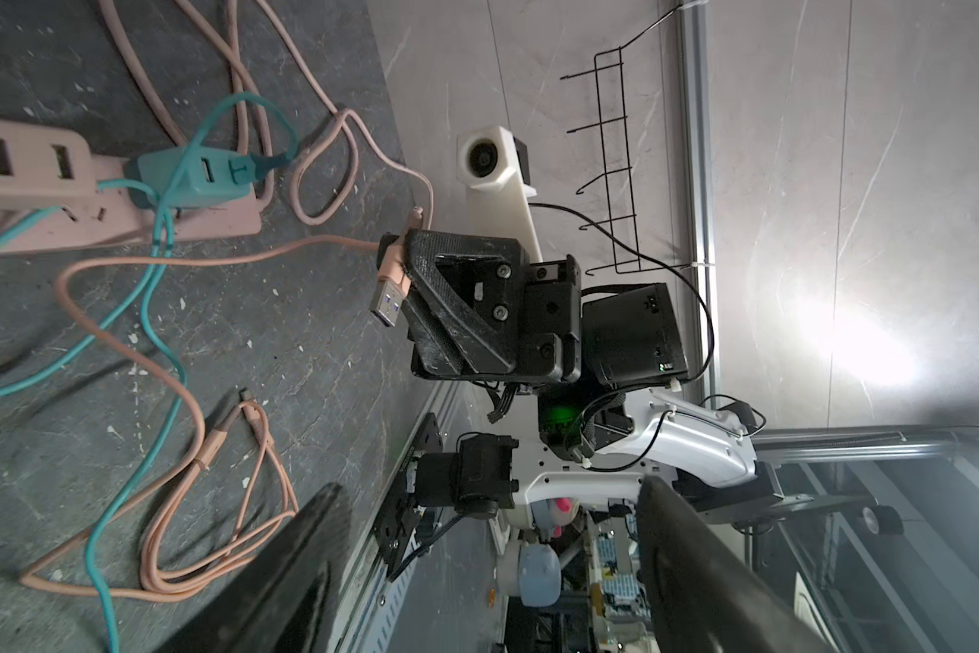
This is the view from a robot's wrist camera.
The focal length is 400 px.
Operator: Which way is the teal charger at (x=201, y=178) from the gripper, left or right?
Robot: left
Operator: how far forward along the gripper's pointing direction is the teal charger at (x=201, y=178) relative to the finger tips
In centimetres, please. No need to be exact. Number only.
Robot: 15
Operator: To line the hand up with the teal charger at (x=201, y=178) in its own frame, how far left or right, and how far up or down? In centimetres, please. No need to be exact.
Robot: 16 to the left; 4 up
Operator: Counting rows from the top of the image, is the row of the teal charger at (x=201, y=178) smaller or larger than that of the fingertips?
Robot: smaller
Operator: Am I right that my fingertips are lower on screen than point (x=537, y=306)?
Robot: yes
